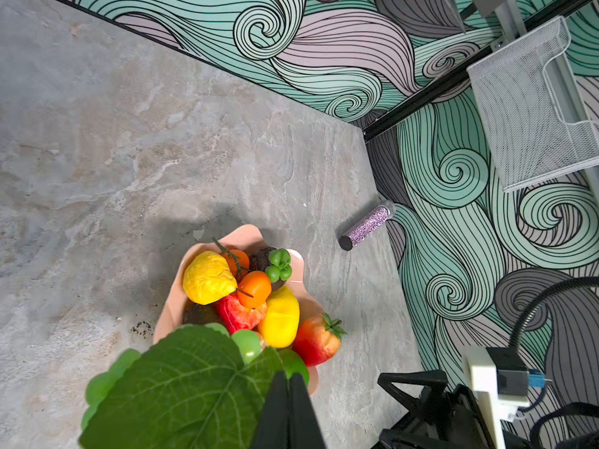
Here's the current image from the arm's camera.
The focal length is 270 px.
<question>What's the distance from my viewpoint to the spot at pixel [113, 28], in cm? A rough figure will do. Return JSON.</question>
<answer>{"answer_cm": 40}</answer>
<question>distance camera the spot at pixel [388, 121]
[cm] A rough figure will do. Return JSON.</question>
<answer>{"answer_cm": 85}</answer>
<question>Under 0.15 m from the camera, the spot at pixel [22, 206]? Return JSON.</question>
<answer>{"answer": false}</answer>
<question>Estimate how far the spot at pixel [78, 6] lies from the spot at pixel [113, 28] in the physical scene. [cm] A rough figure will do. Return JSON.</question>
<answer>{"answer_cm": 6}</answer>
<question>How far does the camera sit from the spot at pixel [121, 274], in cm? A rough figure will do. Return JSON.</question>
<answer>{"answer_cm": 32}</answer>
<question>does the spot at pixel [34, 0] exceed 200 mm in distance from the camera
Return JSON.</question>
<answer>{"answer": true}</answer>
